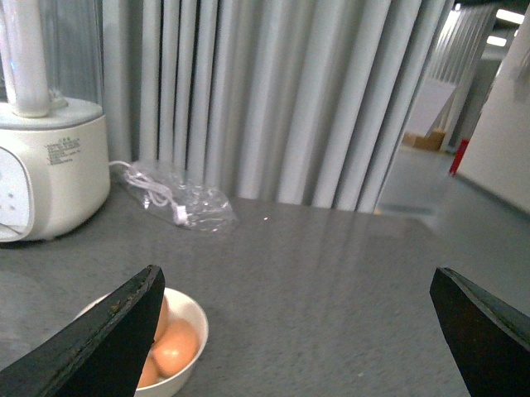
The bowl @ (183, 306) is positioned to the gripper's left.
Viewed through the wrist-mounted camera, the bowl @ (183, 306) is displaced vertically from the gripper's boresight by 19.3 cm down.
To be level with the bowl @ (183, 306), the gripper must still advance 16.4 cm.
